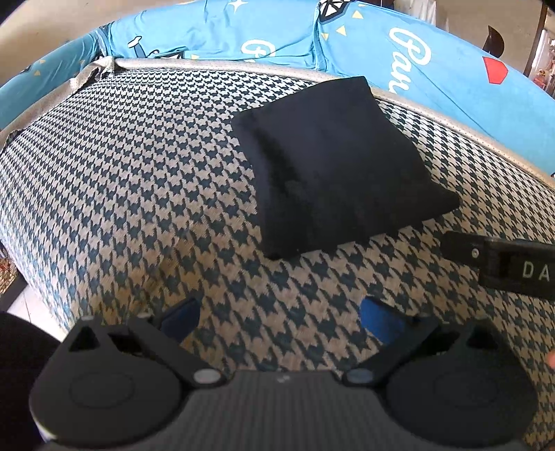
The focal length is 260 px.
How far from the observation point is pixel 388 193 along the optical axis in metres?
0.23

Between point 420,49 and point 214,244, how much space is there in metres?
0.47

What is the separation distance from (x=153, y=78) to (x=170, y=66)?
59 mm

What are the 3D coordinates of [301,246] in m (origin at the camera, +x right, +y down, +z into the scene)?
(0.015, 0.006, 0.209)

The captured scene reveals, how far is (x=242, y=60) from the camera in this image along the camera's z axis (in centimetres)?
45.7

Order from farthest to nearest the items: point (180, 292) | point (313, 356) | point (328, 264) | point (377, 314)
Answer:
1. point (328, 264)
2. point (180, 292)
3. point (313, 356)
4. point (377, 314)

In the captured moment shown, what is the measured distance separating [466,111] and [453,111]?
0.03 meters

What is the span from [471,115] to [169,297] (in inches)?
21.49

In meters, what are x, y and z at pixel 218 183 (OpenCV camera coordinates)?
(-0.069, -0.060, 0.265)

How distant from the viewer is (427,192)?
0.730 ft

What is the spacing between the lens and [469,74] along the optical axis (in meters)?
0.30

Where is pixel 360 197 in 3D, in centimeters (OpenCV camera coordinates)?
(7.0, -3.7, 22.6)

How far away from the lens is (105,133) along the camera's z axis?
1.089 feet

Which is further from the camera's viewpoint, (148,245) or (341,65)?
(341,65)

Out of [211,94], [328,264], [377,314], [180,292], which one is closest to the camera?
[377,314]

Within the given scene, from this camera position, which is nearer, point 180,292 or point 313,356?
point 313,356

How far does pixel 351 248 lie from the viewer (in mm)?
223

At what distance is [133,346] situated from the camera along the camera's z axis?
7.6 centimetres

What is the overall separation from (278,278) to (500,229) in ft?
0.93

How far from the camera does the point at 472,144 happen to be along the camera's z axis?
0.34 m

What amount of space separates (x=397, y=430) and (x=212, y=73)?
1.885 feet

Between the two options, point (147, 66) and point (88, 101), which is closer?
point (88, 101)

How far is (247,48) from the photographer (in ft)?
1.42
